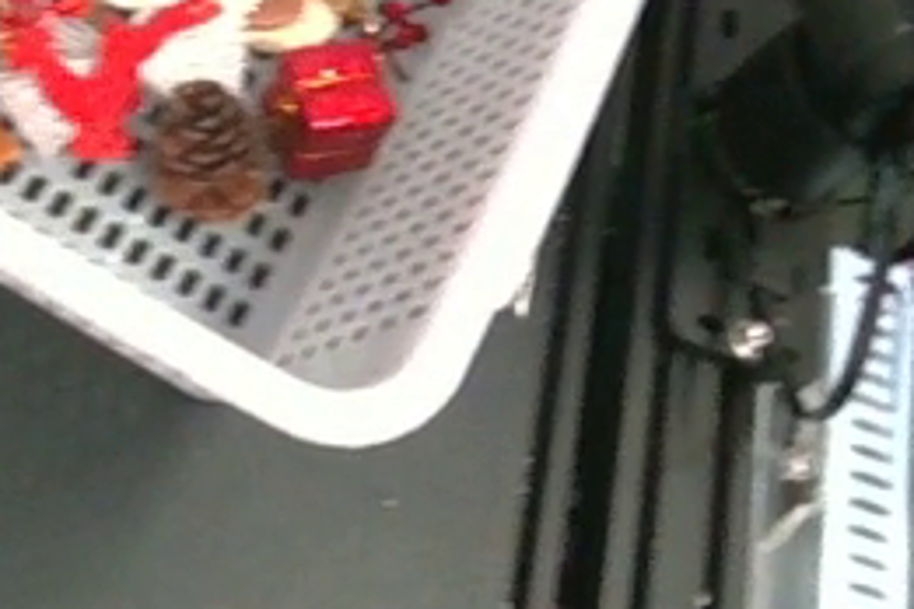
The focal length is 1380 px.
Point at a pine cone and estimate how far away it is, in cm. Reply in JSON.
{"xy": [211, 166], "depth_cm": 43.0}
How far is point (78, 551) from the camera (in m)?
0.405
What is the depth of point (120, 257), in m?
0.440
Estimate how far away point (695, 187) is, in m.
0.542
